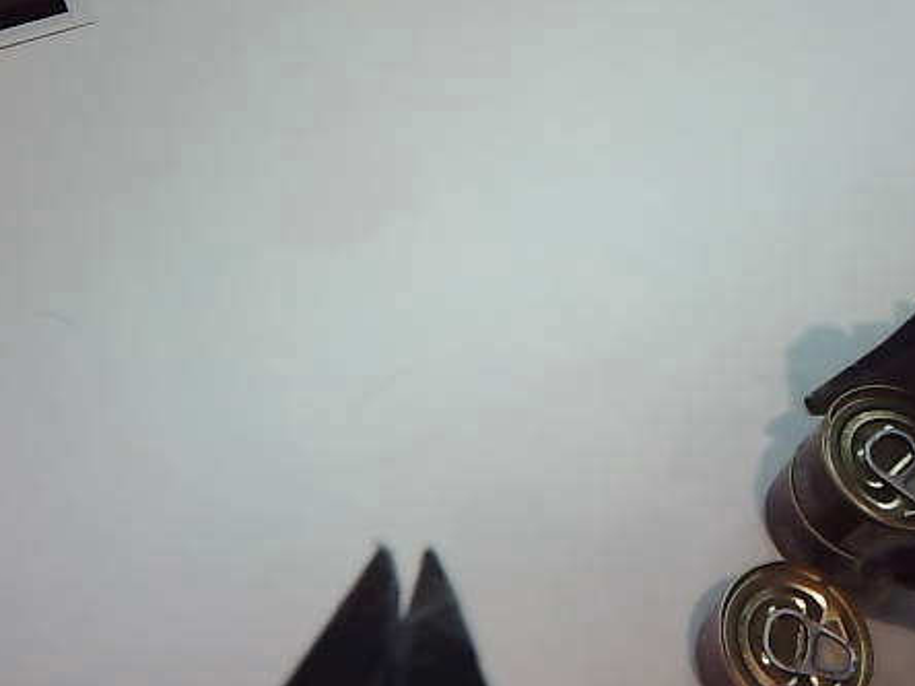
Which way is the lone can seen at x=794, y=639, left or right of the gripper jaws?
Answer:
right
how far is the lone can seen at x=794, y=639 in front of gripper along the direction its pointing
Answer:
15.1 cm
